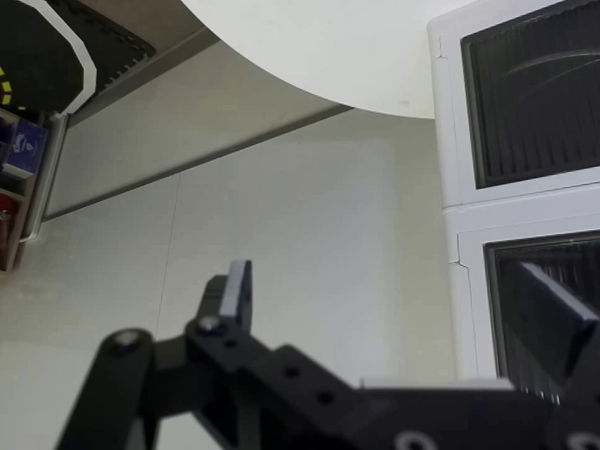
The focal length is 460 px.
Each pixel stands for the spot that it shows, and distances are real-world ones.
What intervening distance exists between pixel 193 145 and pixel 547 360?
134.4 cm

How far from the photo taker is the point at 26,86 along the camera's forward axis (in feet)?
5.567

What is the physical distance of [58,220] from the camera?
1.798 m

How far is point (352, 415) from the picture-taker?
0.079m

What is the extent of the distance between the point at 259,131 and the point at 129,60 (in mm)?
757

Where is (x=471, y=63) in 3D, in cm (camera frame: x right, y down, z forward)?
(20.8, -19.6, 56.3)

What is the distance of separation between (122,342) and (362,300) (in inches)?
31.63

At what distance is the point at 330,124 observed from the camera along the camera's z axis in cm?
106.8

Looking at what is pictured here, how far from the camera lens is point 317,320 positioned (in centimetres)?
93.6

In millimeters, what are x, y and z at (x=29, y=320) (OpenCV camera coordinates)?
(-1041, 370, 1739)

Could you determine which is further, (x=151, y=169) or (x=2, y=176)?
(x=2, y=176)

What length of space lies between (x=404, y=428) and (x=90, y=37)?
1775 mm

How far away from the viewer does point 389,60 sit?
67.7 centimetres

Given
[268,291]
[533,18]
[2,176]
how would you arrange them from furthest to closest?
[2,176] > [268,291] > [533,18]

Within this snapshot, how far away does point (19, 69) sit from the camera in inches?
63.68

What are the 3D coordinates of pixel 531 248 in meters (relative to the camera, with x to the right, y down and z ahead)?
(0.226, 0.023, 0.455)

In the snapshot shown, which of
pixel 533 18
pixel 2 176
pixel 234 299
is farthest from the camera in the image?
pixel 2 176

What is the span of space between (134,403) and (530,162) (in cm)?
48.9

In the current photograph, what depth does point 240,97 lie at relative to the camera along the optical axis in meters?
1.316

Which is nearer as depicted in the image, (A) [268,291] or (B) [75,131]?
(A) [268,291]

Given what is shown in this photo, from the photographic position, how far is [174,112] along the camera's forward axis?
4.951 ft

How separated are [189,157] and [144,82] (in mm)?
500
